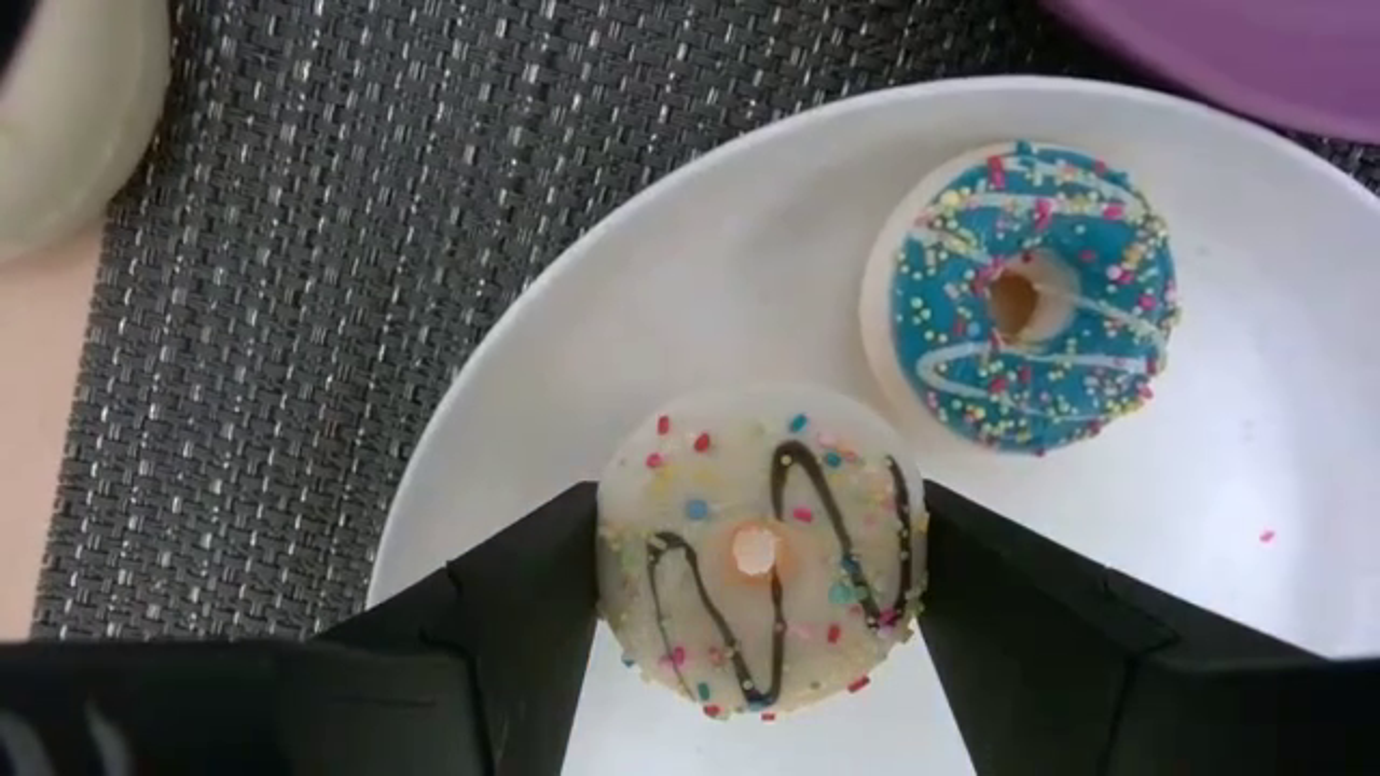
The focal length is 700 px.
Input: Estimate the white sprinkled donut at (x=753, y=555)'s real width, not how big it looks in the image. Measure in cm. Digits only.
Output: 4.3
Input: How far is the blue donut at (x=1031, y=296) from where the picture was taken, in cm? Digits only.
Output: 10.5
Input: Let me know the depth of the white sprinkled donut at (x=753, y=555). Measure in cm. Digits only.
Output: 8.9
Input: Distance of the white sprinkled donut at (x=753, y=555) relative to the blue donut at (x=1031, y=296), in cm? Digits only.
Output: 5.8
